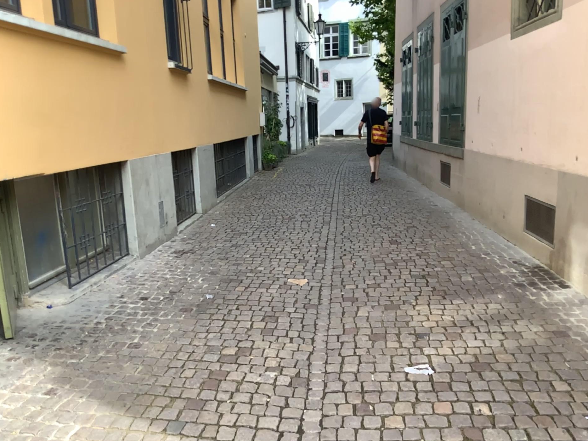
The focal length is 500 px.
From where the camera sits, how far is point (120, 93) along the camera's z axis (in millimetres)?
4776

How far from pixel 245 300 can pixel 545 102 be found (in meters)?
3.12

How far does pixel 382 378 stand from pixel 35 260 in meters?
2.92

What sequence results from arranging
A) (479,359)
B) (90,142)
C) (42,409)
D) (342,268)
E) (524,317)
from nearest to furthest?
(42,409)
(479,359)
(524,317)
(90,142)
(342,268)

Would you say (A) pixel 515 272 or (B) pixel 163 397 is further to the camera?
(A) pixel 515 272

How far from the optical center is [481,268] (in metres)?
4.60

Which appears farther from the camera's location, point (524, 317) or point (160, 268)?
point (160, 268)

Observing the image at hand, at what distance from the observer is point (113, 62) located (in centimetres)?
463

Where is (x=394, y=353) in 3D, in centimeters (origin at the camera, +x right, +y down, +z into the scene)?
(62, 82, 311)

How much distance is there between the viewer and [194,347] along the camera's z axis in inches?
128

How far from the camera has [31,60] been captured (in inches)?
138

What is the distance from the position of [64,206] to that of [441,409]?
323 cm

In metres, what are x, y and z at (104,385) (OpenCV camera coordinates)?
(-1.06, 0.92, 2.78)

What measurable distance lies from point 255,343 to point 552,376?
1760mm

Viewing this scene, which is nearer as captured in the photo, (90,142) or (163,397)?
(163,397)

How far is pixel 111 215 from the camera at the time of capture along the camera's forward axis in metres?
4.81

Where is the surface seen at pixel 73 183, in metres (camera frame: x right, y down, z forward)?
(-1.86, -0.32, 4.20)

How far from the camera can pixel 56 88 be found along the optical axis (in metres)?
3.79

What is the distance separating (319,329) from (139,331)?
1.25 metres

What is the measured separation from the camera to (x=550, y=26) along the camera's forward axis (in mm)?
4283

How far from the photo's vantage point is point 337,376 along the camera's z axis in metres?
2.88

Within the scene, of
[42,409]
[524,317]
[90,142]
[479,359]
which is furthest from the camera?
[90,142]

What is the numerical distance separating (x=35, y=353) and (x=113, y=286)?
1.23m
